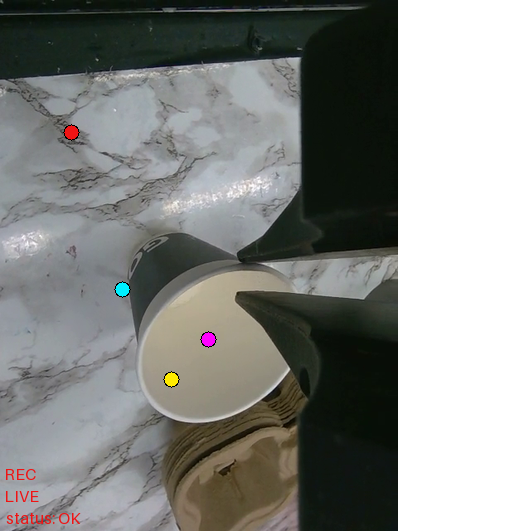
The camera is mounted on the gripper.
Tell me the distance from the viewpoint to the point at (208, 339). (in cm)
19.3
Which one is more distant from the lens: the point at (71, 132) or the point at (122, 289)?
point at (122, 289)
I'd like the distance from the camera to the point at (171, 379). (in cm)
15.9
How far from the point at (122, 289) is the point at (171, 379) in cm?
10.3
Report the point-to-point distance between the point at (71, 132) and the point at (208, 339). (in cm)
15.6
